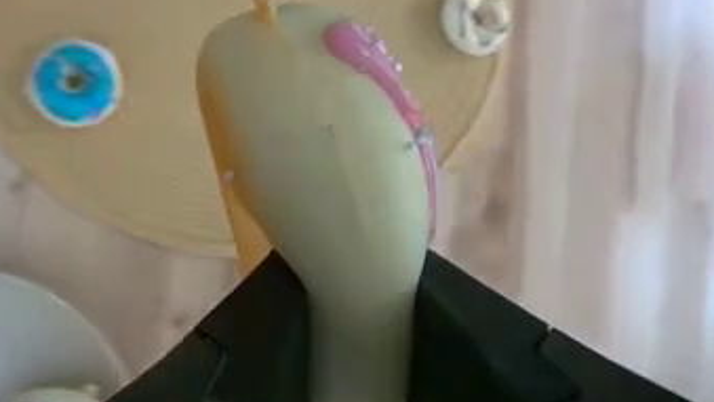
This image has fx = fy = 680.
Distance of the surface at (375, 167) from the lens?
(1) 18.3 cm
(2) 25.9 cm
(3) 12.9 cm
(4) 9.1 cm
4
From this vantage point, how far off is the surface at (424, 85)?
(1) 45.7 cm
(2) 79.4 cm
1
Is the distance from the camera to the surface at (154, 280) greater than the distance to the surface at (411, 363)?
(1) Yes
(2) No
1
Is the surface at (9, 55) more distant from the camera than 20 cm?
(1) Yes
(2) No
1
